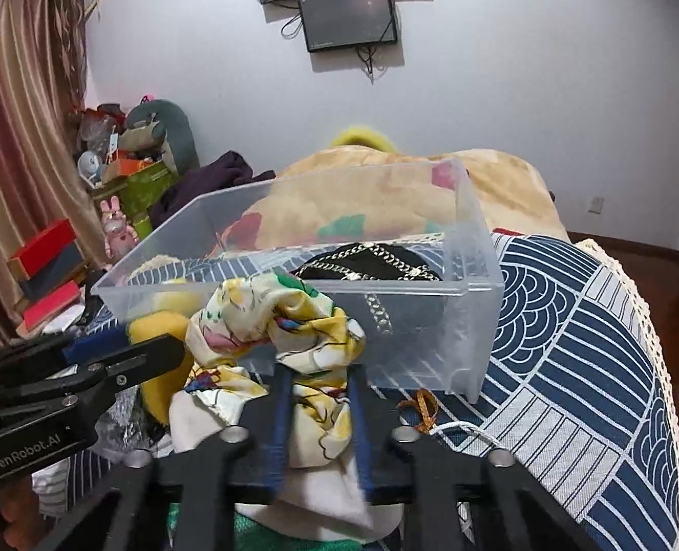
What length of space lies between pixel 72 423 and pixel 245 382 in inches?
2.85

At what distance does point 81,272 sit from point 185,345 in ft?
3.735

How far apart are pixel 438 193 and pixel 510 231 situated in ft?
1.042

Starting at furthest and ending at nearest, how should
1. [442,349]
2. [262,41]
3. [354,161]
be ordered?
[262,41] → [354,161] → [442,349]

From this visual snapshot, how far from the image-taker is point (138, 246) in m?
0.227

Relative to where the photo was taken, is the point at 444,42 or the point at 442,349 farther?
the point at 444,42

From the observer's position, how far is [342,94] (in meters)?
1.301

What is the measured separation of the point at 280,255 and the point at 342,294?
0.629ft

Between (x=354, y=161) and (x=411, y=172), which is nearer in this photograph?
(x=411, y=172)

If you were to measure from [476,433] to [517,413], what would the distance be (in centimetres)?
2.4

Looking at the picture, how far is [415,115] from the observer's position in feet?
4.231

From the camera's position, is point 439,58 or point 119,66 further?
point 119,66

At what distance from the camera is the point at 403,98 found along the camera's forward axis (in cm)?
125.4

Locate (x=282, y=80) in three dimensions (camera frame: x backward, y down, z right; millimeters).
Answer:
(-1300, -947, -253)

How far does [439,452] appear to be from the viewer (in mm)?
68

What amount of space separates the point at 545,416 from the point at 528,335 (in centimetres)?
5.1

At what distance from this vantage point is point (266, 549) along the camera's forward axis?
0.083 meters

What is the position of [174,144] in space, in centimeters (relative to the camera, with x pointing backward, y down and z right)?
(-141.7, -71.7, -85.4)

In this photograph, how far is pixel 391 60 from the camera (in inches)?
45.52

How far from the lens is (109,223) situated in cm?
86.1

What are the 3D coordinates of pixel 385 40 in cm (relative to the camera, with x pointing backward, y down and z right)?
(-104.8, -98.7, 21.3)

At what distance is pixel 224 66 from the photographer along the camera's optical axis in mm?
1278

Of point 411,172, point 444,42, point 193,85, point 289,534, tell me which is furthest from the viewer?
point 193,85
